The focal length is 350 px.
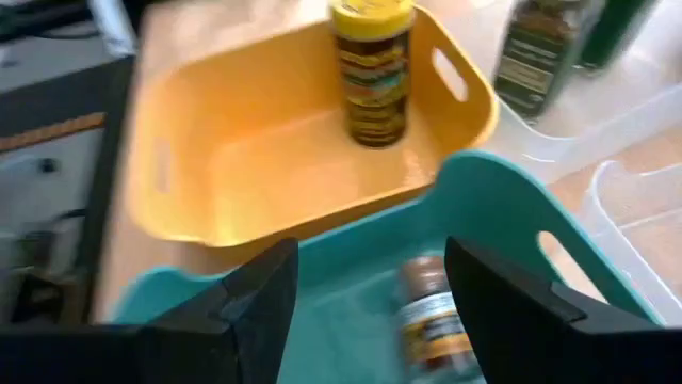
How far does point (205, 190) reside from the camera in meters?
0.268

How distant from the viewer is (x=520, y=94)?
0.254 metres

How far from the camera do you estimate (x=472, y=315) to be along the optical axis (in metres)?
0.089

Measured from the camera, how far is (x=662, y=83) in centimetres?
28.0

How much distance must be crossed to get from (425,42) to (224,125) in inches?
6.46

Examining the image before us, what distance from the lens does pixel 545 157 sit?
10.08 inches

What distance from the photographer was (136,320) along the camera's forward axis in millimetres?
165

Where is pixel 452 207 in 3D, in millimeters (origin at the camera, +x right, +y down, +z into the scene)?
(65, 9, 200)

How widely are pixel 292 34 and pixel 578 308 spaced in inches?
9.56

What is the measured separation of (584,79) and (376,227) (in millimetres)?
243

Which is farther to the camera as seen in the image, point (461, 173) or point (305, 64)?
point (305, 64)

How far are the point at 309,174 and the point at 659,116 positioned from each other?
25.8 centimetres

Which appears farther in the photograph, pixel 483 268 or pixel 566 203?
pixel 566 203

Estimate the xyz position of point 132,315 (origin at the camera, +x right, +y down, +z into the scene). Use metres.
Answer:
(-0.099, 0.059, 0.164)

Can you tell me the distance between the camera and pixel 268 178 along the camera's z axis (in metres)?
0.286

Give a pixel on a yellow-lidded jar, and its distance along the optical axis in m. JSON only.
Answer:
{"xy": [372, 66], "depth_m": 0.219}

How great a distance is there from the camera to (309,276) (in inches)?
8.47

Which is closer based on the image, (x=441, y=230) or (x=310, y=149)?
(x=441, y=230)
